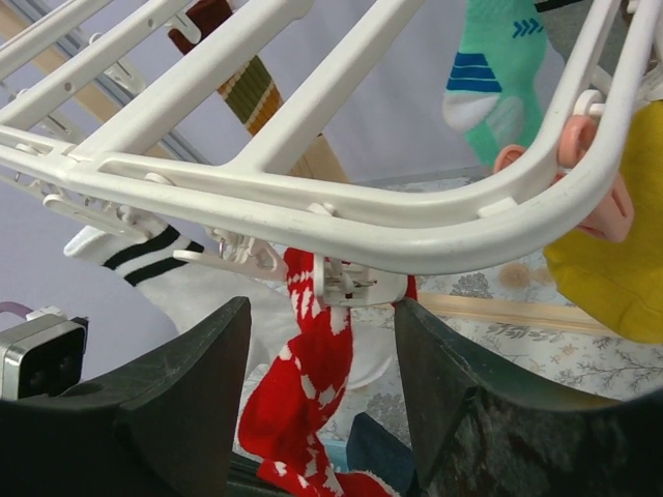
### What is the depth value of the surface at (36, 95)?
25.0 cm or so.

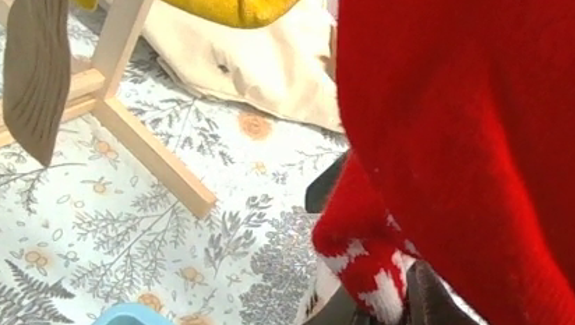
### What is the depth value of the surface at (198, 182)?
52.7 cm or so.

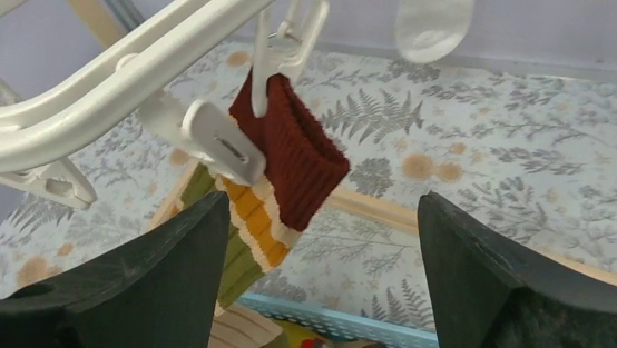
### What is the depth value of the surface at (570, 302)?
6.3 cm or so.

